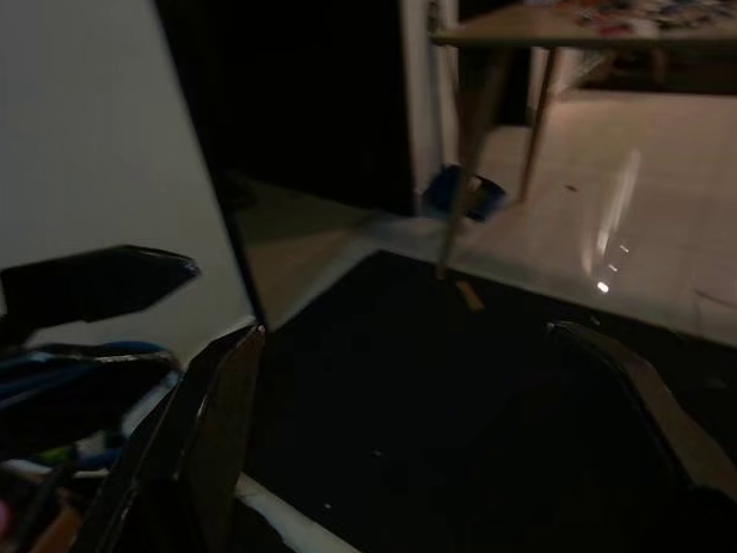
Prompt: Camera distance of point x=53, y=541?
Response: 64.4 centimetres.

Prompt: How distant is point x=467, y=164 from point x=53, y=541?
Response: 115.1 centimetres.

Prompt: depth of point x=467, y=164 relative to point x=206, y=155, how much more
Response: 27.5 centimetres.

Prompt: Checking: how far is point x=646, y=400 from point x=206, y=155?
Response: 106.5 centimetres.

